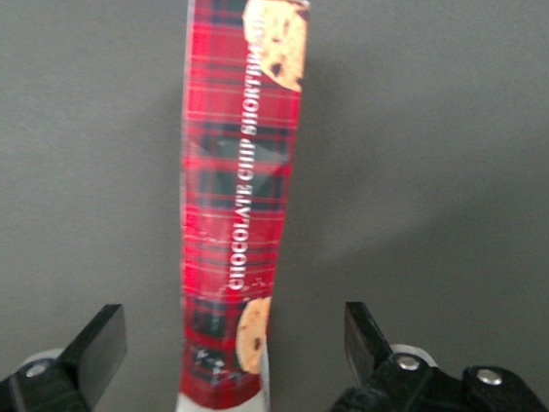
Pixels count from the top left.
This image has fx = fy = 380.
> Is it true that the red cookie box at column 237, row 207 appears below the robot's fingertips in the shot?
No.
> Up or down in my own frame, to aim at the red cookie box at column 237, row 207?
Up in the wrist-cam view.
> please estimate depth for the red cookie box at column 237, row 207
The depth is 12.7 centimetres.
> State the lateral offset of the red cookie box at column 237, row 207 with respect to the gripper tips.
Looks like 0.4 centimetres right.
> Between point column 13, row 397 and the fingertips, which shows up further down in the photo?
Point column 13, row 397 is further down in the photo.
